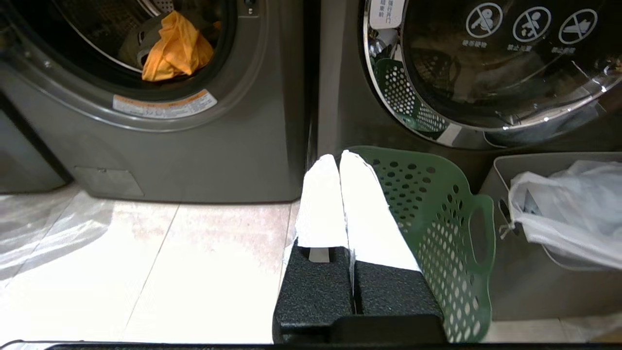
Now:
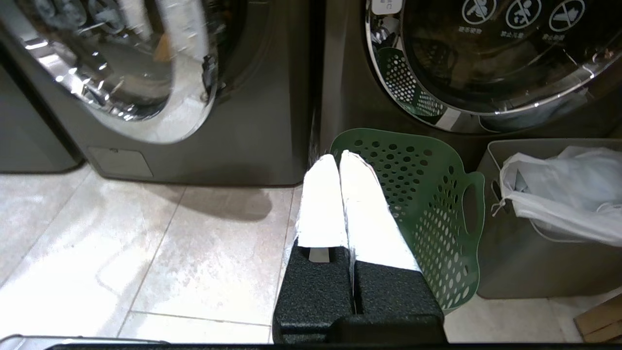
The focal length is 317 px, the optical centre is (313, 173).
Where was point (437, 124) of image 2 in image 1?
[439, 140]
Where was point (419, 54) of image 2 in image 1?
[418, 65]
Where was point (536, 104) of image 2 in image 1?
[546, 118]
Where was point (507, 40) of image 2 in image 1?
[513, 51]
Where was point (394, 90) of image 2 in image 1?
[393, 102]
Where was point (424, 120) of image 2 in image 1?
[425, 136]
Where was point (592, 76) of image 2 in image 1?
[603, 89]
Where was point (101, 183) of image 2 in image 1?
[90, 202]
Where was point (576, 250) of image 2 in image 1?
[591, 274]
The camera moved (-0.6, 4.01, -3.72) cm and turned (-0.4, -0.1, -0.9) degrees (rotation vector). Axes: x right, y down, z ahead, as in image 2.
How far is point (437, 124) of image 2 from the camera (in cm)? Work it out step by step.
Same point in image 1: (439, 140)
Lens distortion: small
With the camera's turn undone = (439, 140) rotated by (0.4, 0.1, 0.9) degrees = (440, 140)
Shift in y = 140 - 124 = 16 px
Pixels from centre = 140 - 173 = -33 px
Depth = (focal length * move down - pixels from centre * move ahead) / shift = (317 * 4.01 - (-33) * (-3.72)) / 16 = (1271.17 - 122.76) / 16 = 1148.41 / 16 = 71.8 cm
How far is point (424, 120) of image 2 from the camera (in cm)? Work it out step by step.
Same point in image 1: (425, 136)
Lens distortion: small
With the camera's turn undone = (425, 136) rotated by (0.4, 0.1, 0.9) degrees = (426, 136)
Shift in y = 136 - 120 = 16 px
Pixels from centre = 136 - 173 = -37 px
Depth = (focal length * move down - pixels from centre * move ahead) / shift = (317 * 4.01 - (-37) * (-3.72)) / 16 = (1271.17 - 137.64) / 16 = 1133.53 / 16 = 70.8 cm
